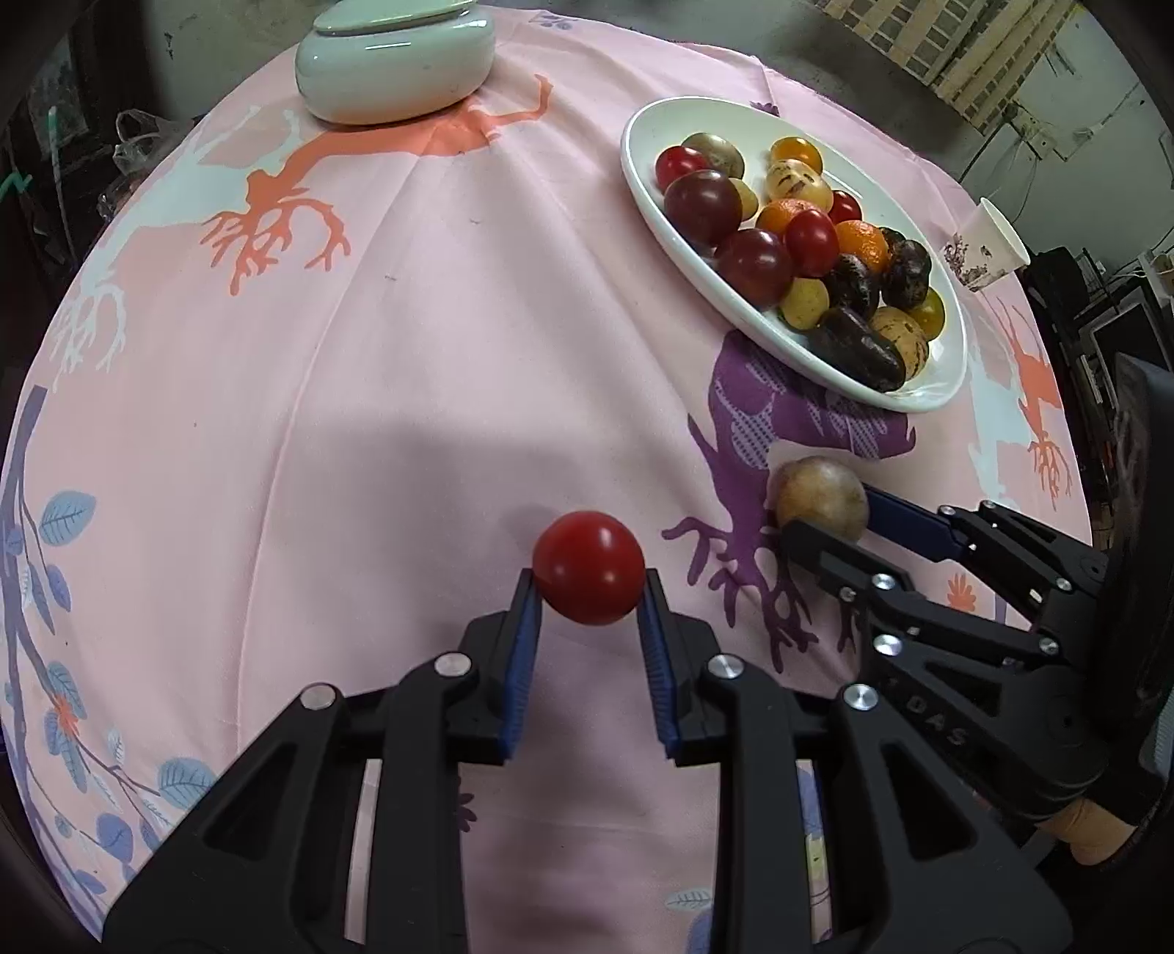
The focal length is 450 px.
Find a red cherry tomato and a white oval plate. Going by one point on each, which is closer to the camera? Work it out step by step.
Red cherry tomato: at (588, 567), depth ≈ 10.6 cm
White oval plate: at (646, 197), depth ≈ 17.4 cm
Depths: 10.6 < 17.4
Closer: red cherry tomato
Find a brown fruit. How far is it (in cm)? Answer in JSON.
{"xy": [821, 500], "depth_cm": 15.3}
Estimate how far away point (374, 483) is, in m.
0.147
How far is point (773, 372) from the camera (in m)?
0.198
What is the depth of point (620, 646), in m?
0.151
